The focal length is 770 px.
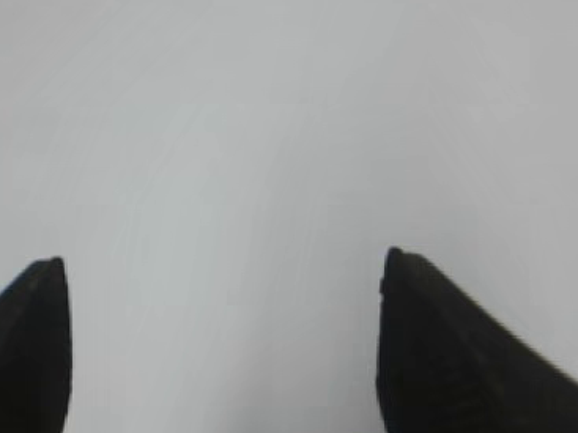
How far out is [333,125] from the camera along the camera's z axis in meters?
0.417

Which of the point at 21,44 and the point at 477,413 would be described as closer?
the point at 477,413

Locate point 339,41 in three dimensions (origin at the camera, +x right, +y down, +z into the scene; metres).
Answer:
(0.029, -0.102, 0.446)

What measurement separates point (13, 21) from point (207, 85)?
5.13 inches

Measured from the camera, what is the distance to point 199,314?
36.4cm

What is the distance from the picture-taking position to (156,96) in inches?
16.72

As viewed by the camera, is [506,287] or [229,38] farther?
[229,38]

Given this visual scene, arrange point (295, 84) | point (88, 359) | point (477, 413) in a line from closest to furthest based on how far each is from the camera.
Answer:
point (477, 413), point (88, 359), point (295, 84)

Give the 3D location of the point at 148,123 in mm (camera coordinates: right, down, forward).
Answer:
(-77, -51, 416)

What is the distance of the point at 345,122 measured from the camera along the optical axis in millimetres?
418

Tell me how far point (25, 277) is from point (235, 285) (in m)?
0.264

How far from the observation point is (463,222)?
0.390 m

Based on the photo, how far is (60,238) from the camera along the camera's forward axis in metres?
0.381

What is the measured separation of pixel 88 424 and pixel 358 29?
26.2cm

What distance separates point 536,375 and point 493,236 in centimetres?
30.6

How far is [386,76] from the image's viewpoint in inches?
17.11

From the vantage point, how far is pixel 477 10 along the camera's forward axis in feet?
1.508

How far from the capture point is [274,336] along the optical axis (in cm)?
36.0

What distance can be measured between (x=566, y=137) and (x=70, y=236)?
261mm

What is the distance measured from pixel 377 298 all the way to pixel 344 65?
5.58 inches

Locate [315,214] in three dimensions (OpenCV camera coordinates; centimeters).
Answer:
(1.3, -0.1, 39.0)

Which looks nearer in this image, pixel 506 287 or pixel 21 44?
pixel 506 287

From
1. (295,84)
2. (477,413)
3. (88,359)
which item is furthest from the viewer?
(295,84)
